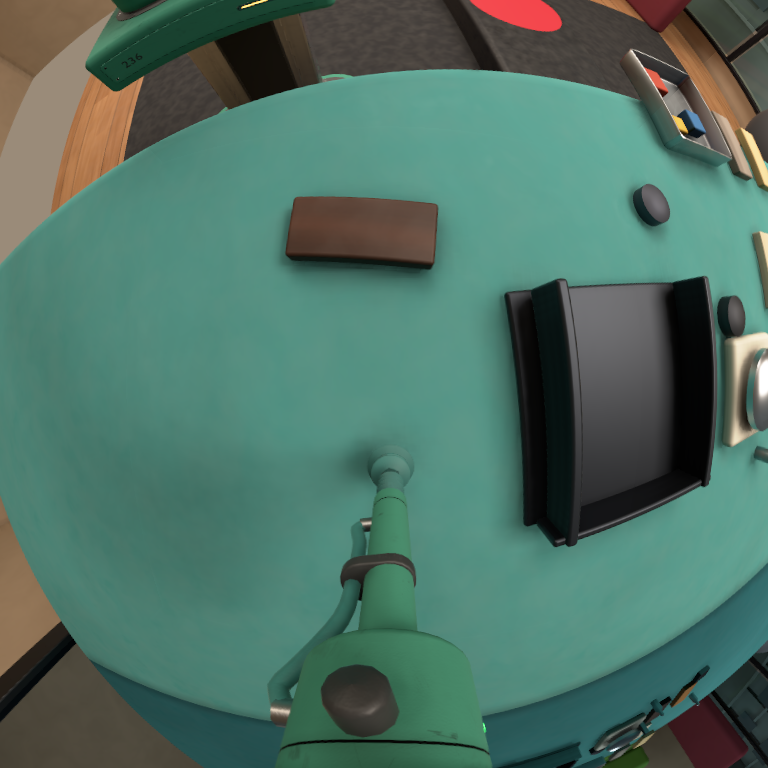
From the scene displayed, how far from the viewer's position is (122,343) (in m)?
0.249

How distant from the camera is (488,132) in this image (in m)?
0.221

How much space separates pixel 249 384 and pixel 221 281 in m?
0.090

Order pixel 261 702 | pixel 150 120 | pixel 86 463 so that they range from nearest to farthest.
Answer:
pixel 86 463 < pixel 261 702 < pixel 150 120

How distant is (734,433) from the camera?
0.222m

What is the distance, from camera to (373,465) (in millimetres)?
210

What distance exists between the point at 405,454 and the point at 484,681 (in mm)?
360

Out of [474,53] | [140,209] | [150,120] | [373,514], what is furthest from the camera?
[150,120]

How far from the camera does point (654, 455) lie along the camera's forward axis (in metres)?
0.240

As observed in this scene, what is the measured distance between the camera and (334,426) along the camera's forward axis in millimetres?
251

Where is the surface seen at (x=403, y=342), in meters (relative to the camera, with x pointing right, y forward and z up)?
(0.015, 0.243, 0.031)

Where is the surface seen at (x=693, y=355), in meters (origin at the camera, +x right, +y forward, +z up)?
(0.290, 0.210, 0.027)

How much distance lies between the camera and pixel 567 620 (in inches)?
10.70

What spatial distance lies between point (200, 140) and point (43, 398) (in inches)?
14.49

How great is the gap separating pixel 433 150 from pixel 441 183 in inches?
1.36

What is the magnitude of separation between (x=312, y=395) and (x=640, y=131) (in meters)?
0.457

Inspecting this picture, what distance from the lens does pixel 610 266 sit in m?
0.231

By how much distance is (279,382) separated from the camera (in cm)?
24.9

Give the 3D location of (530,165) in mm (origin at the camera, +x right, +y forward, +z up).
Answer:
(129, 223, 192)

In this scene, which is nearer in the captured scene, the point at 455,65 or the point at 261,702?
the point at 261,702

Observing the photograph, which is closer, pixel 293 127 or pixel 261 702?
pixel 293 127

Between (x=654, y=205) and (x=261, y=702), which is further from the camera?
(x=261, y=702)

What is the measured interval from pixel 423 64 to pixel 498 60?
319mm
